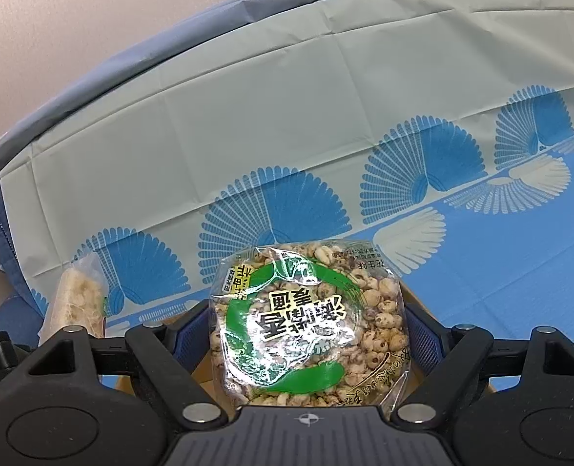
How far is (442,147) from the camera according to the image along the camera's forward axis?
0.62 metres

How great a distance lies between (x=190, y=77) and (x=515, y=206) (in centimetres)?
59.7

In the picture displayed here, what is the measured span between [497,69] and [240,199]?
22.59 inches

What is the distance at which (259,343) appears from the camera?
110 mm

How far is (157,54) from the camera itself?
57.8 cm

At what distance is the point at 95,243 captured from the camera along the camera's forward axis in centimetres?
60.9

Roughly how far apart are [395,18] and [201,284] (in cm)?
60.9

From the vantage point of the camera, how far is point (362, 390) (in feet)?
0.34

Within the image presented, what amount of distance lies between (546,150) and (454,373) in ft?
2.56

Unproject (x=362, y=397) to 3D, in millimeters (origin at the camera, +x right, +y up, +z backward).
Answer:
(22, -51, -102)

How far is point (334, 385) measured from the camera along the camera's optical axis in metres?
0.10

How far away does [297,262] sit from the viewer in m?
0.13

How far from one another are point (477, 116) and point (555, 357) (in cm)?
67.1

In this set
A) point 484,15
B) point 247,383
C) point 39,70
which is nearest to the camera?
point 247,383

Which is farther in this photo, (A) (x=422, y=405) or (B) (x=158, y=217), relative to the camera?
(B) (x=158, y=217)

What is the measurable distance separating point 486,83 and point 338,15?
32.2 cm

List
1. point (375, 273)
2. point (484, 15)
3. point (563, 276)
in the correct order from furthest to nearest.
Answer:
point (484, 15) → point (563, 276) → point (375, 273)

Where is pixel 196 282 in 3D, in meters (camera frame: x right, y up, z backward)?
(-0.161, -0.089, -0.632)

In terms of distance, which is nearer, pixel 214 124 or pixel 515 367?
pixel 515 367

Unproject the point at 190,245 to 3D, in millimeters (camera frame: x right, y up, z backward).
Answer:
(-170, -22, -623)

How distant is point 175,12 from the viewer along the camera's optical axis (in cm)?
65.3

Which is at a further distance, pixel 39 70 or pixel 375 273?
pixel 39 70

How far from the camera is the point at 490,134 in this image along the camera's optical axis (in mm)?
620
